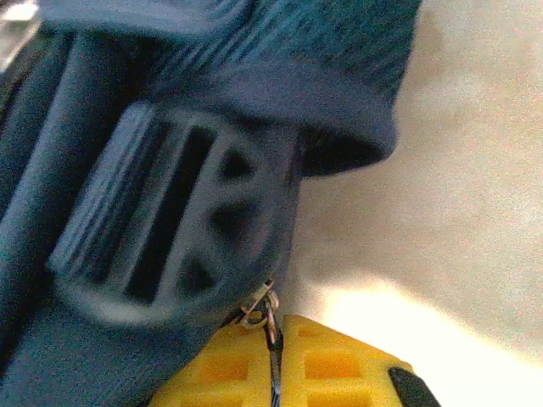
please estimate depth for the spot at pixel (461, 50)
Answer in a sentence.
The spot at pixel (461, 50) appears at a camera distance of 0.097 m.

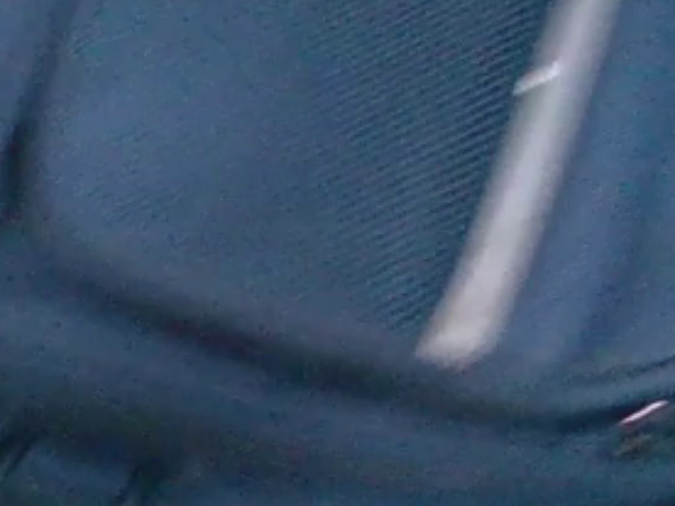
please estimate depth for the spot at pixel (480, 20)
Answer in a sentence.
The spot at pixel (480, 20) appears at a camera distance of 0.201 m.

